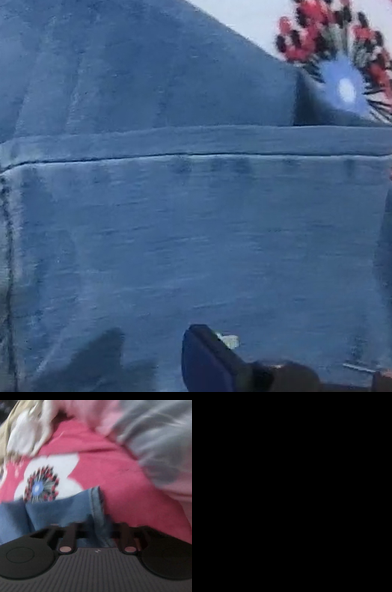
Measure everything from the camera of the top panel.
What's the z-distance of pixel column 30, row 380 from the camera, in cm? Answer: about 19 cm
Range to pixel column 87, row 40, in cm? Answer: about 22 cm
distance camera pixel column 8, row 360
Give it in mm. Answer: about 181 mm
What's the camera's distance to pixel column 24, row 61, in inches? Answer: about 8 in
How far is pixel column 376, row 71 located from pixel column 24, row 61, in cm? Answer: about 23 cm
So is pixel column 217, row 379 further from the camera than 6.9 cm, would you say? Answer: yes
